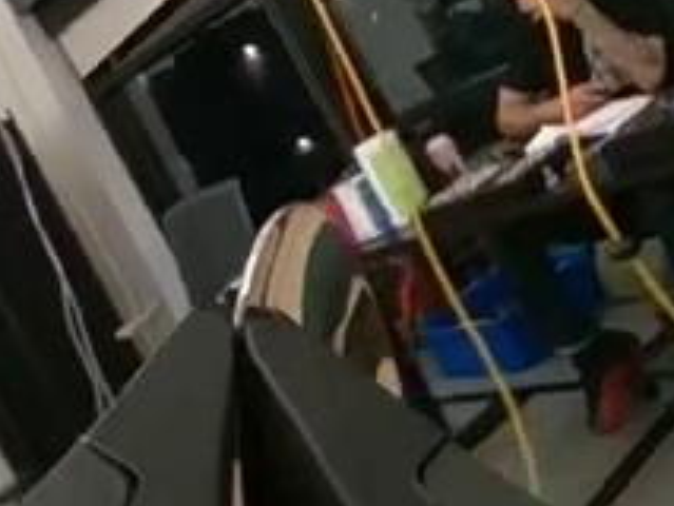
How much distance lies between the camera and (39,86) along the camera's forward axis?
491.7cm

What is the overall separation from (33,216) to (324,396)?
4.823m

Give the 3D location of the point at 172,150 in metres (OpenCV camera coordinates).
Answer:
(-0.792, -0.490, 4.815)

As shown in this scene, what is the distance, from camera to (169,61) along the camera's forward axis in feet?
15.205

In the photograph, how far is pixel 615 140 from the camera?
207.4cm

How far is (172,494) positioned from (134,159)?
16.393ft

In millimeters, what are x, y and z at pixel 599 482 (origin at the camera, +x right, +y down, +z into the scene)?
(633, 569, 2790)

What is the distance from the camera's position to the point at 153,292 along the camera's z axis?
4.990 meters

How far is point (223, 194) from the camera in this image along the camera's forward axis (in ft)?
13.989

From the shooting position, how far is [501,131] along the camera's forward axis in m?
2.735

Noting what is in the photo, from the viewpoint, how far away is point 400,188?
2639 mm

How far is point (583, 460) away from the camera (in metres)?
2.953

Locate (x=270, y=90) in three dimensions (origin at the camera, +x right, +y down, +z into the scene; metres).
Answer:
(-0.300, -0.706, 4.428)

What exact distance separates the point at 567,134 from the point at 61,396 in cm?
305.6

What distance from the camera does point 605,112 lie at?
233.8cm
